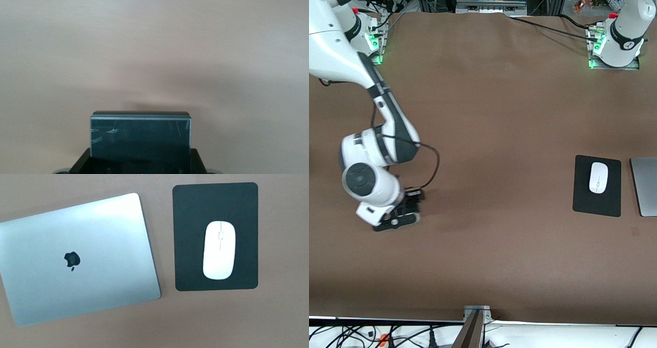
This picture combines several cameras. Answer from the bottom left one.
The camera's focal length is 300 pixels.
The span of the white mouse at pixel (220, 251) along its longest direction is 11.4 centimeters.
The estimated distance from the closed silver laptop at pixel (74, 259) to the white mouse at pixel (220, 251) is 28.4 centimeters.
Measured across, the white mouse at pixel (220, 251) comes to 5.9 centimeters.
